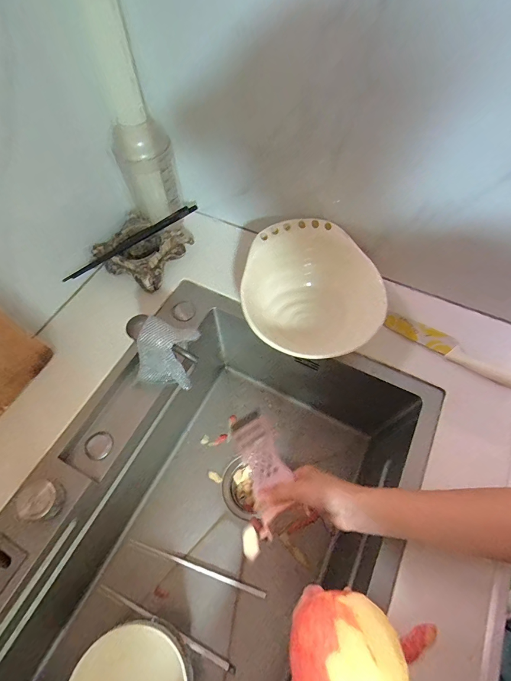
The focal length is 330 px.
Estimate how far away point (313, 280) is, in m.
0.461
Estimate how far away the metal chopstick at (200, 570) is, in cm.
54.8
